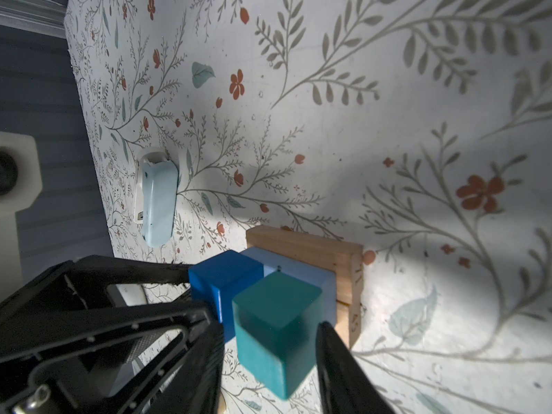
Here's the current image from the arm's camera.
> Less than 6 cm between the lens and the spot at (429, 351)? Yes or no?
no
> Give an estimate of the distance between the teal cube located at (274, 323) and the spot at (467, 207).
83 mm
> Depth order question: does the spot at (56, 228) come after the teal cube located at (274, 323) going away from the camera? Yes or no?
yes
